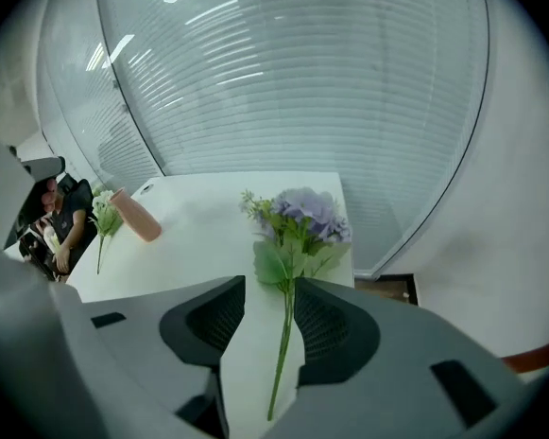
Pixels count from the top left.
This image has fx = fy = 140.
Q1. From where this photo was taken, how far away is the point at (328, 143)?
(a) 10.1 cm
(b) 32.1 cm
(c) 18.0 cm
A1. (b) 32.1 cm

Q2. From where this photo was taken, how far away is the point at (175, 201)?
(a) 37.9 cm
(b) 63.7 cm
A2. (a) 37.9 cm

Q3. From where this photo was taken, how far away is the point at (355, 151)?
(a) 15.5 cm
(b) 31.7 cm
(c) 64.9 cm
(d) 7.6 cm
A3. (b) 31.7 cm

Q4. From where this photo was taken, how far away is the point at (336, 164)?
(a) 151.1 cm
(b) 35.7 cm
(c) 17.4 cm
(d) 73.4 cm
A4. (b) 35.7 cm

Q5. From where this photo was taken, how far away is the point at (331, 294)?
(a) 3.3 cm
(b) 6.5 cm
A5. (b) 6.5 cm

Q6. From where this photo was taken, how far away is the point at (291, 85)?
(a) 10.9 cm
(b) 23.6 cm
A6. (b) 23.6 cm

